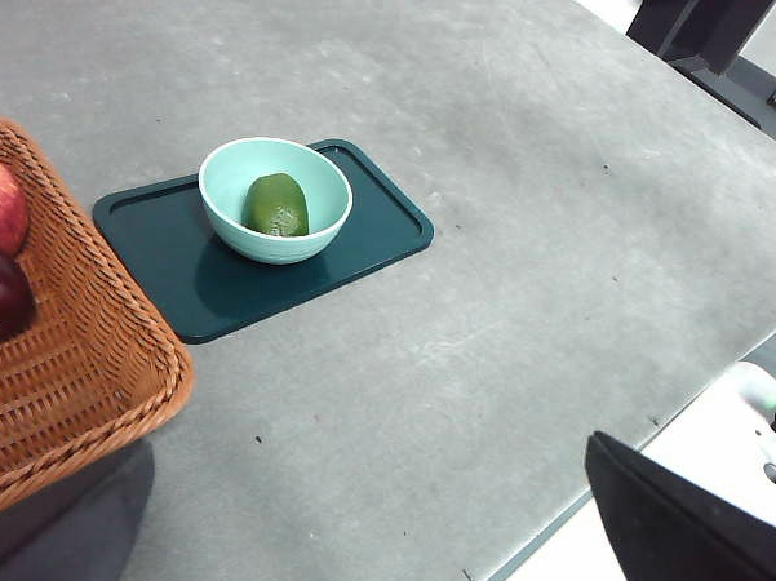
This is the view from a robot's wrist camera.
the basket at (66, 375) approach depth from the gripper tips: 9 inches
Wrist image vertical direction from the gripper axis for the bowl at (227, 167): up
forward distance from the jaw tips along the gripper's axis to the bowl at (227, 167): 15 inches
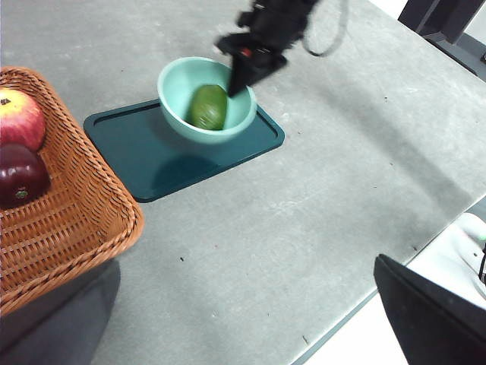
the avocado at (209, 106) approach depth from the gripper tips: 14 inches
